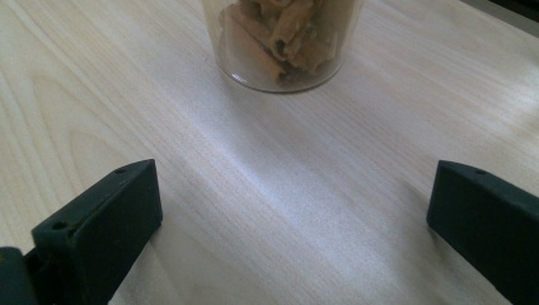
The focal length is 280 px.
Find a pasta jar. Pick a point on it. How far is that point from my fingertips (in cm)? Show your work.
Where the fingertips would meet: pixel (290, 168), depth ≈ 11.2 cm
Pasta jar: pixel (280, 38), depth ≈ 9.8 cm
Ahead = object depth - fingertip depth = 9.8 - 11.2 = -1.4 cm
Right of the fingertips ≈ -0.5 cm
Down from the fingertips ≈ -4.7 cm
Total distance = √(ahead² + right² + down²) = √((-1.4)² + (-0.5)² + (-4.7)²) = 4.9 cm
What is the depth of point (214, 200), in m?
0.099
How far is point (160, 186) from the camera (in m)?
0.101
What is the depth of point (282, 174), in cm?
10.4
